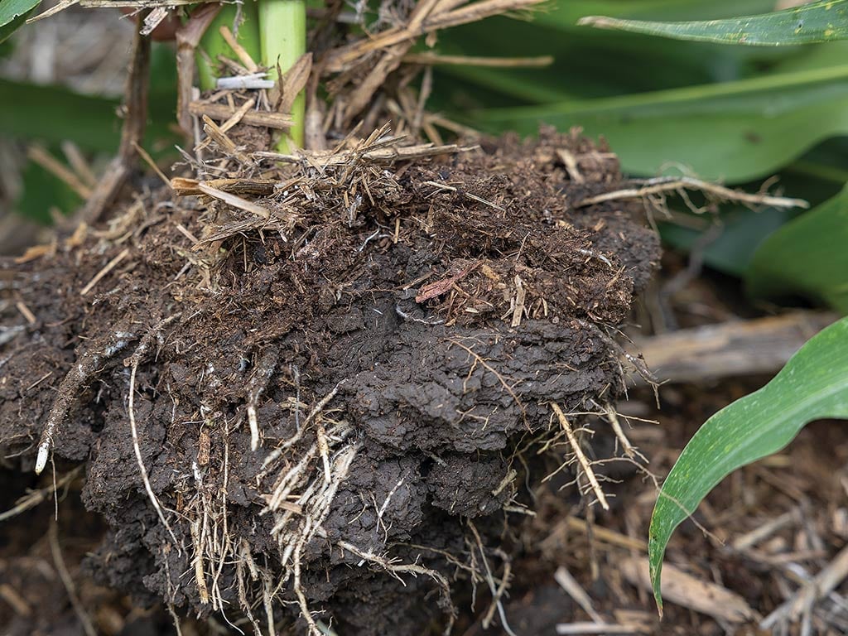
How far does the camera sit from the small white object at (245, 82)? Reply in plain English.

From where the picture was taken, the small white object at (245, 82) is about 0.443 meters away.

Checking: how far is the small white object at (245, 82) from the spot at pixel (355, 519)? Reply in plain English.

The distance separating the small white object at (245, 82) and the spot at pixel (355, 519) is roughly 0.181 meters.

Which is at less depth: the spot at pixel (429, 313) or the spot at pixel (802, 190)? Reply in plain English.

Between the spot at pixel (429, 313) and the spot at pixel (802, 190), the one closer to the camera is the spot at pixel (429, 313).

